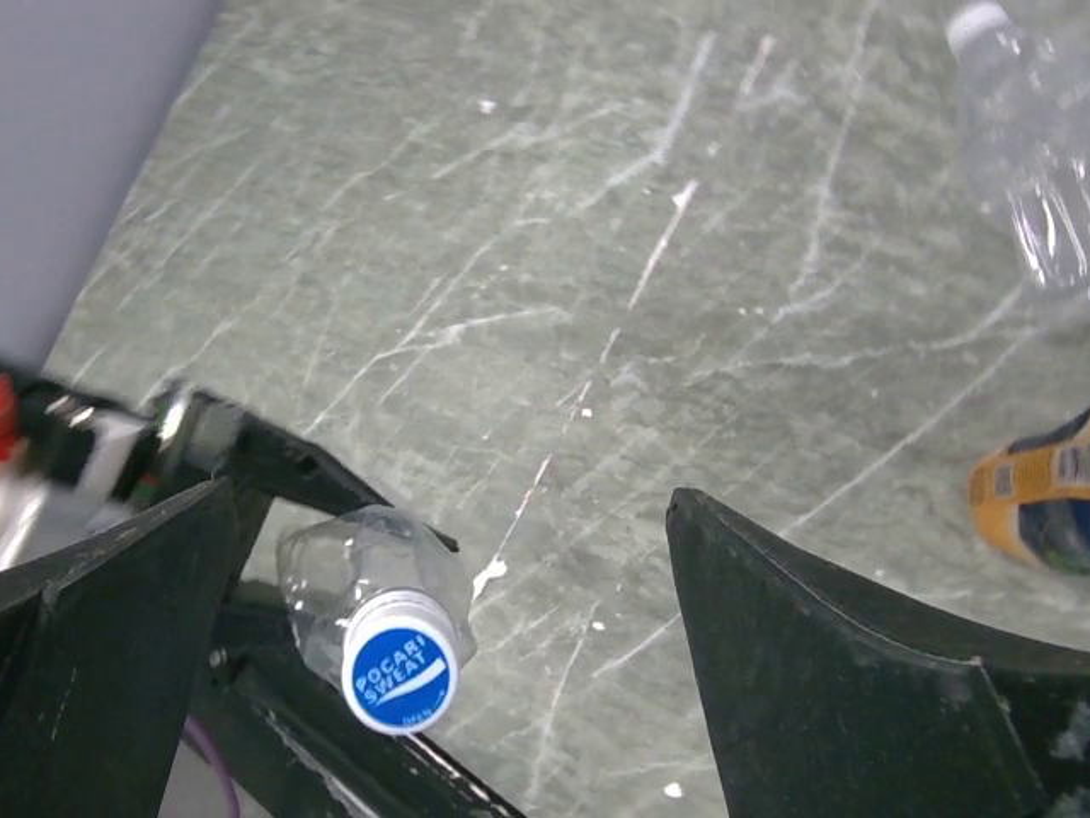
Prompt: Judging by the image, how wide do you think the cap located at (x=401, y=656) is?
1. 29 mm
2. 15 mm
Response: 1

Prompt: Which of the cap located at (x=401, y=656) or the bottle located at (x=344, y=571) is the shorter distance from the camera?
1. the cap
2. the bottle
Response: 1

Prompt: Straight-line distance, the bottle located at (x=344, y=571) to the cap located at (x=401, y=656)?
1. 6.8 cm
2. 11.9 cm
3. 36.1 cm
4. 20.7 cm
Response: 1

